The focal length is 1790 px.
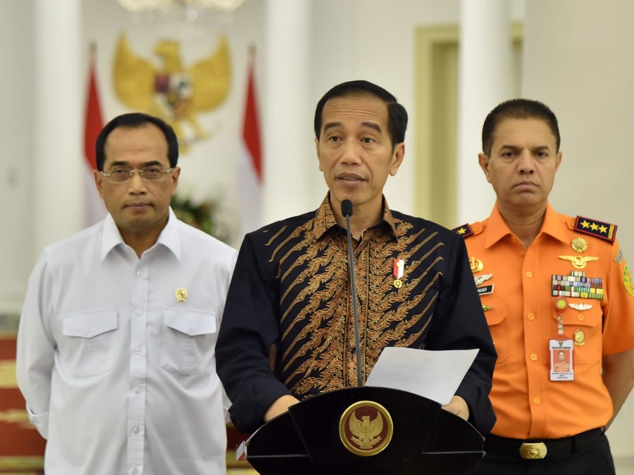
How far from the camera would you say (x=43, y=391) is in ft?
20.1

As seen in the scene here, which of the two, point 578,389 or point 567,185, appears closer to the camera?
point 578,389

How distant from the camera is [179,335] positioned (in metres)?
5.88

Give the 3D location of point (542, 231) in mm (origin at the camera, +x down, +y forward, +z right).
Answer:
(-19, 5518, 694)

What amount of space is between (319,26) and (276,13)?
7.15ft

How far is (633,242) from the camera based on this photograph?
7775 mm

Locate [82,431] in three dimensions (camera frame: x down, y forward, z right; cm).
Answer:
(62, 571, -75)

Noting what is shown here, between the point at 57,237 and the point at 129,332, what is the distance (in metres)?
14.3

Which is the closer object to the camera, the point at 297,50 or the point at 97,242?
the point at 97,242

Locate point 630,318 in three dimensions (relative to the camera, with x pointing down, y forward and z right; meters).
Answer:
(0.25, 5.52, 0.96)

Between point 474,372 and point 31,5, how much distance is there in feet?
61.9

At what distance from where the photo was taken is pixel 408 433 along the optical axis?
345cm

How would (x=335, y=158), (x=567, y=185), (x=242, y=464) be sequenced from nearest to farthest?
1. (x=335, y=158)
2. (x=567, y=185)
3. (x=242, y=464)

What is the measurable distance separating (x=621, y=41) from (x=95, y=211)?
15.5 meters

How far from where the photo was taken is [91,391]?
18.8 feet

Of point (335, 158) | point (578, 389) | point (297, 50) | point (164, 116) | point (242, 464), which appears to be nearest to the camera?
point (335, 158)

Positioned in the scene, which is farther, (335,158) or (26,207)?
(26,207)

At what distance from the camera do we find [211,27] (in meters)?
25.3

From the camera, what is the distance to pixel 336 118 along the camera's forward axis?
4148 mm

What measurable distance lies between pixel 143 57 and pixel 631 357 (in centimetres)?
2013

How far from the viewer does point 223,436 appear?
600cm

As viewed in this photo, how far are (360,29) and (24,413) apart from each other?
36.6ft

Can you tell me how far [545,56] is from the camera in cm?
794
